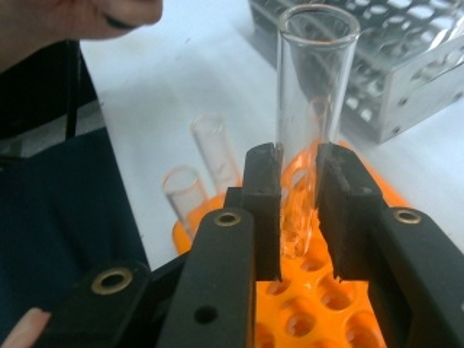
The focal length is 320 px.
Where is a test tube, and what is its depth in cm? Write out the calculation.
Position in the image: (208, 128)
Opposite edges: (203, 157), (231, 148)
Size in pixels = sqrt((231 - 203)**2 + (157 - 148)**2) = 29 px
Actual size ~ 1.3 cm
Depth = focal length * actual size / size in pixels = 320 * 1.3 / 29 = 14.3 cm
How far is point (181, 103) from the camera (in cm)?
33.6
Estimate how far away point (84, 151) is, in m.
0.380
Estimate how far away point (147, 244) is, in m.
0.242
